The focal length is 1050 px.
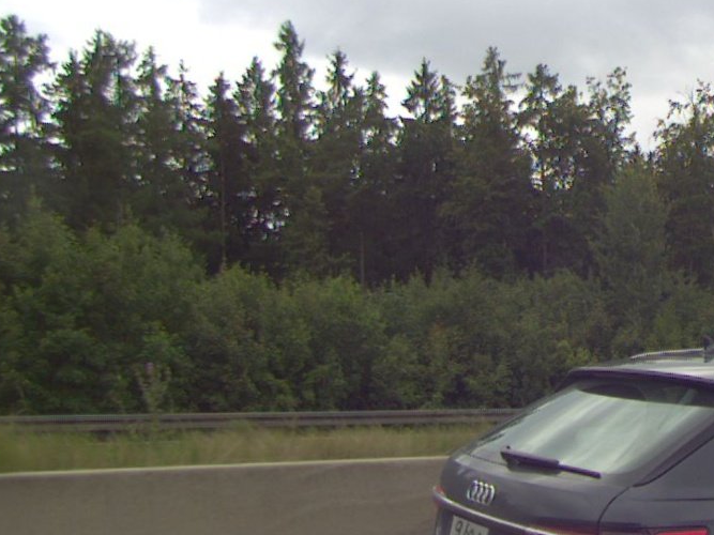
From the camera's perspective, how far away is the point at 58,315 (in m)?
38.9

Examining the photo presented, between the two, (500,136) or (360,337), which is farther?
(500,136)

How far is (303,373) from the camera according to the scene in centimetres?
4063

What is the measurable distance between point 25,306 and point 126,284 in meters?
3.38

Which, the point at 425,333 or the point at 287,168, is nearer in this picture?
the point at 425,333

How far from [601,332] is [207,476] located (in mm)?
45457

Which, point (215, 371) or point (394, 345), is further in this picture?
point (394, 345)

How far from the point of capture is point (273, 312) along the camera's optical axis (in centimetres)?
4296

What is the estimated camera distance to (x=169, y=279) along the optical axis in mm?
42805

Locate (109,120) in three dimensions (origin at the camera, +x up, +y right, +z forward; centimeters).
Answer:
(996, -1693, 8244)

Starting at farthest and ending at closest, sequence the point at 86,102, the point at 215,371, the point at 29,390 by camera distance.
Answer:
the point at 86,102, the point at 215,371, the point at 29,390

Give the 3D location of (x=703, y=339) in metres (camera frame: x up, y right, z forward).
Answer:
(-3.22, 16.30, 47.77)

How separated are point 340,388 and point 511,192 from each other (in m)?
35.8

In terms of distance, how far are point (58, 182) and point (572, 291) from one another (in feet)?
136

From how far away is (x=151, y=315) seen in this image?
42.3m

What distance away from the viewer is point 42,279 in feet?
128

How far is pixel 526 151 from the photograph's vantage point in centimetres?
7690

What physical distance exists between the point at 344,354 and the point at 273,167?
37898 millimetres

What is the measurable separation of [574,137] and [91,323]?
145ft

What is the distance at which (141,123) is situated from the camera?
85.5m

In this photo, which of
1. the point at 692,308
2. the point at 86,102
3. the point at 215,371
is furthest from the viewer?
the point at 86,102

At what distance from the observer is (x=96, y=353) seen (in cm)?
3885

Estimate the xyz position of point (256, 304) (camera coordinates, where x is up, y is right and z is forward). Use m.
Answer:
(-1.41, -3.54, 41.69)
